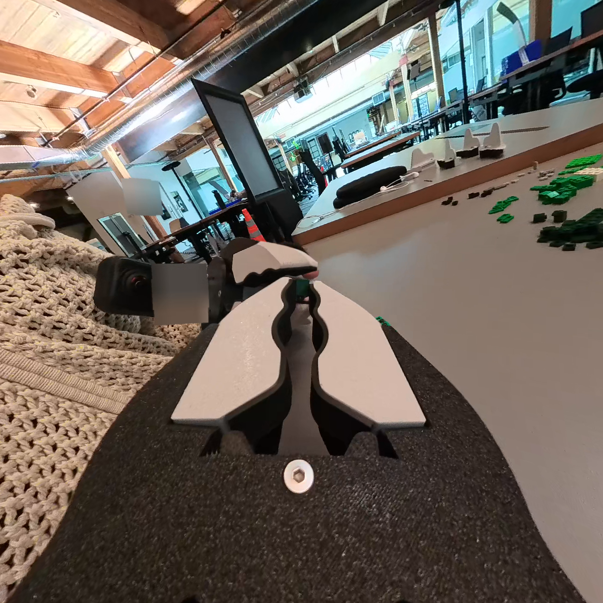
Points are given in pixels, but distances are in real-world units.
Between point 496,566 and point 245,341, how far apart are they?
7.4 centimetres

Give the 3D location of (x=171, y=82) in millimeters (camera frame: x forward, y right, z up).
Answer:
(4045, -2077, 3503)

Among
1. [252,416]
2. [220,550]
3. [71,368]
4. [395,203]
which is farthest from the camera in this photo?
[395,203]

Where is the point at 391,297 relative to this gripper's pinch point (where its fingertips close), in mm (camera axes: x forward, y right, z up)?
(140, 101, -5)

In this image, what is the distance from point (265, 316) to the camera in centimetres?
9.8

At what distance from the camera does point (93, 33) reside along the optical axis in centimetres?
333.8

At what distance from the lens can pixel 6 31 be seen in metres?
2.87

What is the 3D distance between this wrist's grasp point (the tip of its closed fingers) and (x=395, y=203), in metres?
0.49

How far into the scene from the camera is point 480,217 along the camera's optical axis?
0.37 meters

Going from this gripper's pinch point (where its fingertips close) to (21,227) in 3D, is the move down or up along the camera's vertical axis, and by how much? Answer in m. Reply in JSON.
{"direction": "up", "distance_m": 0.050}

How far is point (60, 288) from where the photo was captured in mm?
192

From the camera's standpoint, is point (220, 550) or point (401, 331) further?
point (401, 331)

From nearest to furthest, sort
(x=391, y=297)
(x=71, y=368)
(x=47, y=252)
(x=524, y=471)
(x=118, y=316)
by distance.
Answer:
(x=524, y=471) → (x=71, y=368) → (x=47, y=252) → (x=118, y=316) → (x=391, y=297)

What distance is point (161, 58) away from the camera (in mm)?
4031

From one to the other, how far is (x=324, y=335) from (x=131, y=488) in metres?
0.06

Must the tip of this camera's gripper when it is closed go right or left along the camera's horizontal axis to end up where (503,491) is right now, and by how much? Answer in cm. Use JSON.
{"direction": "right", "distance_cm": 4.0}

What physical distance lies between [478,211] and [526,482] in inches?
15.34

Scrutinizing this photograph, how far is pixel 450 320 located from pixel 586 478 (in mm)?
125

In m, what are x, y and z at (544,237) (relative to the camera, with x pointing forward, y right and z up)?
(0.262, 0.252, 0.066)

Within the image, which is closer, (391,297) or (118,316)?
(118,316)

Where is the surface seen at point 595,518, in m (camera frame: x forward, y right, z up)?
(0.099, 0.115, -0.085)

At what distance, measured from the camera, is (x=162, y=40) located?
3652 mm

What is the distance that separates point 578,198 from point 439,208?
18.8cm

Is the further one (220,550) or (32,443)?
(32,443)

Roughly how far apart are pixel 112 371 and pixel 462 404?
0.748 feet

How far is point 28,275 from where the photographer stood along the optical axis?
183 mm

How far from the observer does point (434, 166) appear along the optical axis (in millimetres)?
674
